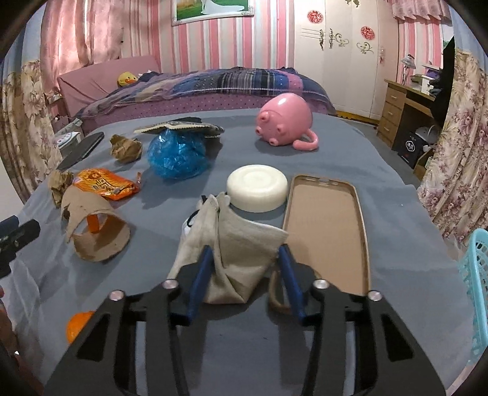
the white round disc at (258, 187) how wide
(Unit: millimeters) 58mm
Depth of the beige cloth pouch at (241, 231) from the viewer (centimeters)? 11.5cm
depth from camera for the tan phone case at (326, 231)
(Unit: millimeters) 149mm
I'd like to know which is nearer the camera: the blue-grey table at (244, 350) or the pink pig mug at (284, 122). the blue-grey table
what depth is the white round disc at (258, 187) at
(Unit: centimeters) 16.8cm
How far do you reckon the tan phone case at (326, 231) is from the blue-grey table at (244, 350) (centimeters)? 11.4cm
